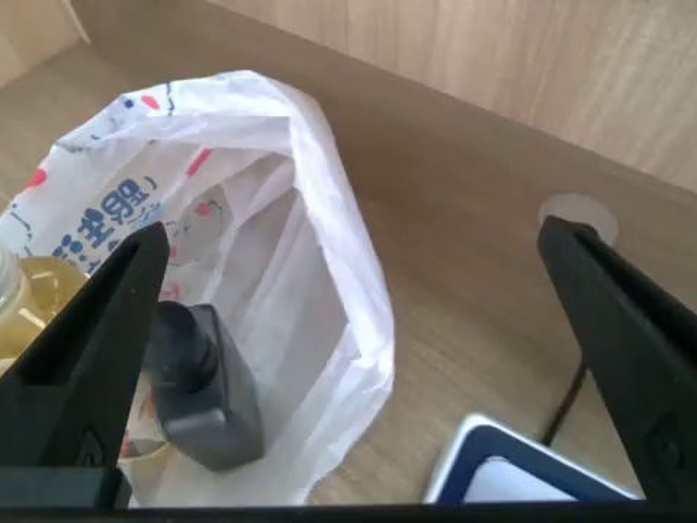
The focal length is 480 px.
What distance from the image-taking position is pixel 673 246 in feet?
1.247

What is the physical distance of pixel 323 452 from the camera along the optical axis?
0.757ft

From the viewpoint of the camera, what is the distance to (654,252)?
1.239 feet

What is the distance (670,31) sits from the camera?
1.081 feet

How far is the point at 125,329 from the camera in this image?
0.091 metres

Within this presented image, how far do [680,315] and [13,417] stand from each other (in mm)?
108

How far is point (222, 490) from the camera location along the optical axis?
0.270 metres

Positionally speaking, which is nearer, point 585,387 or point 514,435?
point 514,435

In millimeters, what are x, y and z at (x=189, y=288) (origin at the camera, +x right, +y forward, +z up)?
(-121, 353, -20)

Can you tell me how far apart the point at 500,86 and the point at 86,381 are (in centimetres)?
43.5

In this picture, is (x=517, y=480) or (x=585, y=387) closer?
(x=517, y=480)

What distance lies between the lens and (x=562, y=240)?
113 millimetres

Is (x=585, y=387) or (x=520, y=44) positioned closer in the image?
(x=585, y=387)

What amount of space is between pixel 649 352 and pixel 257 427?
22.3 cm

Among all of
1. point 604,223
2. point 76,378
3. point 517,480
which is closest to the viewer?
point 76,378

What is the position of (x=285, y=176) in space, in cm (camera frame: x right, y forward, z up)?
(-5.2, 38.5, 7.0)

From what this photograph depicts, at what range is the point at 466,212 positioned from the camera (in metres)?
0.402

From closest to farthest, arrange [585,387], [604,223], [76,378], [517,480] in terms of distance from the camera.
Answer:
[76,378], [517,480], [585,387], [604,223]

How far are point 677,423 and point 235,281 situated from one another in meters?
0.308

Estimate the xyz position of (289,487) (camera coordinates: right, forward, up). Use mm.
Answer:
(-28, 225, -108)

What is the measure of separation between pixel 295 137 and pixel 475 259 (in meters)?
0.168

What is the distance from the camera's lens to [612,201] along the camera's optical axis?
0.405 m

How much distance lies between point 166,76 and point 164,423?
428 mm
